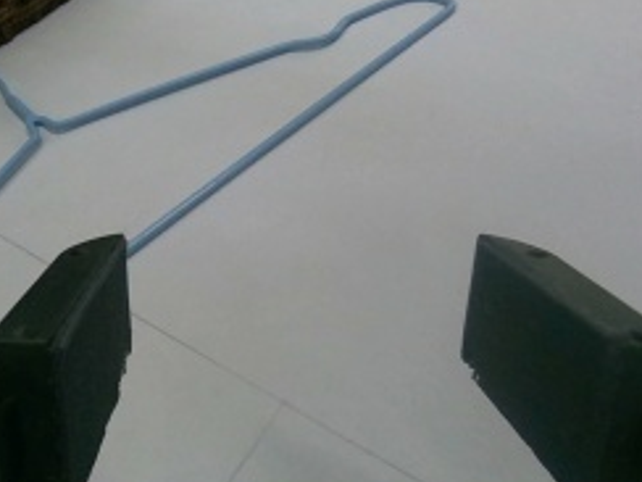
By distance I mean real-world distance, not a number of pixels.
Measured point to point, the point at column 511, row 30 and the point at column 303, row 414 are 21.6 centimetres apart.
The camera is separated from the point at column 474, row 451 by 16.4 centimetres.
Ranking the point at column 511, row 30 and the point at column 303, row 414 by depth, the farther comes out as the point at column 511, row 30.
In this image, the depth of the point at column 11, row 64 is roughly 32.7 centimetres.
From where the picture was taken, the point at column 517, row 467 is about 16.0 centimetres away.
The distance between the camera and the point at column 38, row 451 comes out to 6.9 centimetres.
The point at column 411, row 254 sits 20.9 centimetres from the camera.
